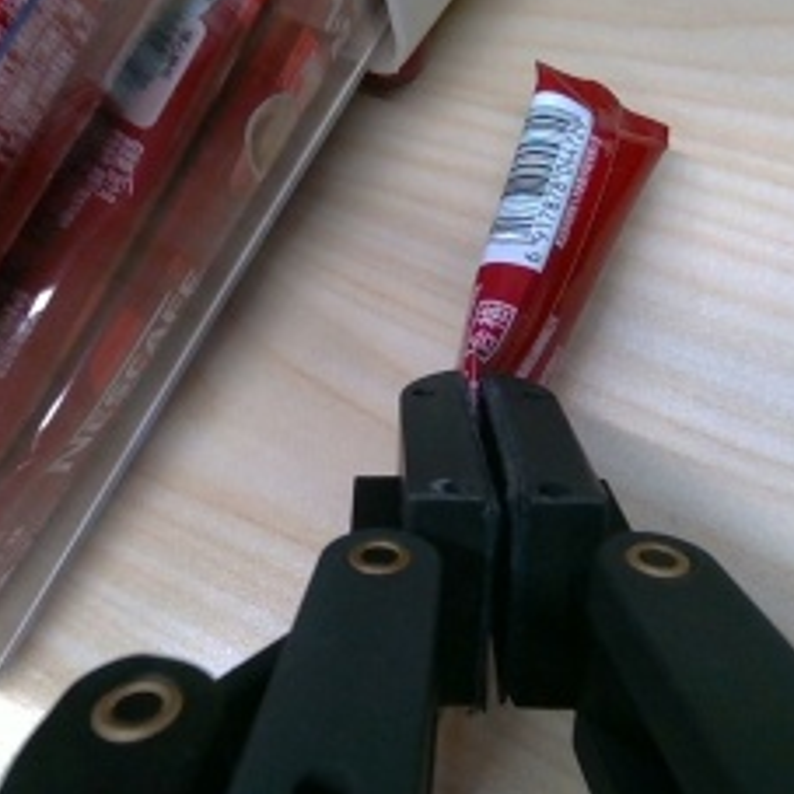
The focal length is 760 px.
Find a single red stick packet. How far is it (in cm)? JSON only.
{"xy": [554, 204], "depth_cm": 10.7}
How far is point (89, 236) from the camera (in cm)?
10.3
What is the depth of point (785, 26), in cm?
15.0
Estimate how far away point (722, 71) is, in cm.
14.9
